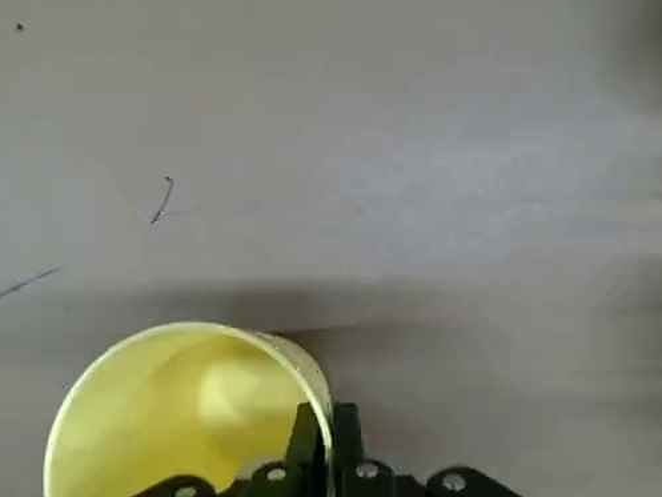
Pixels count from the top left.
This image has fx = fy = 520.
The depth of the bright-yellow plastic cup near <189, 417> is 204 mm.
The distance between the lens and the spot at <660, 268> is 200 mm.
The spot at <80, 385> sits 153 mm from the camera.
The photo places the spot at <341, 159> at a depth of 212 mm.
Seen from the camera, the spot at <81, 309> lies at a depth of 223 mm.
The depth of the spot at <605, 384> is 202 mm.
